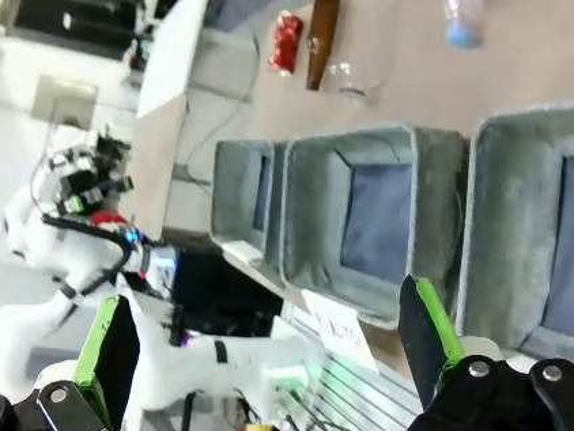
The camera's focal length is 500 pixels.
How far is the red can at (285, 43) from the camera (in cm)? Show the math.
True size ~ 13.1 cm
Opposite edges: (279, 73), (292, 14)
Apparent size = sqrt((292 - 279)**2 + (73 - 14)**2) = 60 px
Distance = focal length * true size / apparent size = 500 * 13.1 / 60 = 109.2 cm
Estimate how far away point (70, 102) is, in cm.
536.3
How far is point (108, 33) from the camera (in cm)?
553.7
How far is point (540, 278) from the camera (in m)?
0.41
